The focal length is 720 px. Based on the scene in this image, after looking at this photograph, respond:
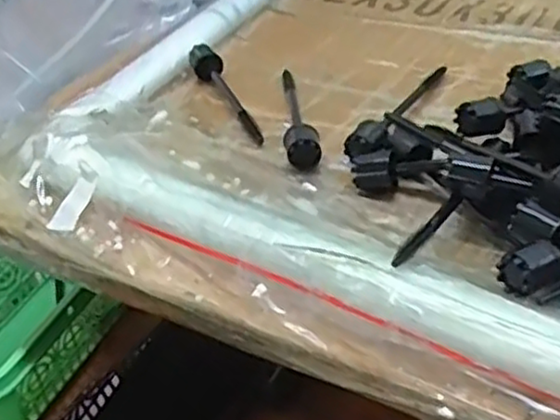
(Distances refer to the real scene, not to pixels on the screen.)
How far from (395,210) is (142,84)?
156mm

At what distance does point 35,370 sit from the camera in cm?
37.1

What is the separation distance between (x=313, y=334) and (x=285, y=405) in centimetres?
15.0

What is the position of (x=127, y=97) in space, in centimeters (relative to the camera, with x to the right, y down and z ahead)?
(-7.4, -5.4, 35.6)

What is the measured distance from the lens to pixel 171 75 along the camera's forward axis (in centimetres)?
37.7

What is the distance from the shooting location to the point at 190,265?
0.265 meters

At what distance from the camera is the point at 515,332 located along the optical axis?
20.0 centimetres

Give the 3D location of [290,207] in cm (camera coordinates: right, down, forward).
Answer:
(0.4, -0.1, 27.7)

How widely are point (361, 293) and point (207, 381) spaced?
19.6 centimetres

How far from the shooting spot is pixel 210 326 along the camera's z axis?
0.257m

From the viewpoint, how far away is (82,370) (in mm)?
415

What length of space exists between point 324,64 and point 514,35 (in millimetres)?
103

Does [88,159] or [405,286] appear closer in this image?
[405,286]

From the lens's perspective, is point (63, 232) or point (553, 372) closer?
point (553, 372)

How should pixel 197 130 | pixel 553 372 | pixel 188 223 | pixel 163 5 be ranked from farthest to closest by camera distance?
pixel 163 5
pixel 197 130
pixel 188 223
pixel 553 372

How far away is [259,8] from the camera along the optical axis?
43.0 centimetres

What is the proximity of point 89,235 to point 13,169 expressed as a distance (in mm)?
62

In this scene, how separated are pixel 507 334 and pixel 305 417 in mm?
186

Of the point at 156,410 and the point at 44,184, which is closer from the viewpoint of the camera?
the point at 44,184

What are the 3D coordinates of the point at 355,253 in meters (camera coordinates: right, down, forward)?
(0.025, 0.014, 0.236)

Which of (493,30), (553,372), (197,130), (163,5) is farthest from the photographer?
(163,5)

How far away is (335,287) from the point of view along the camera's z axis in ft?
0.758

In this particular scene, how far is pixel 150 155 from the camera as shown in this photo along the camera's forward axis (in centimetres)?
31.1
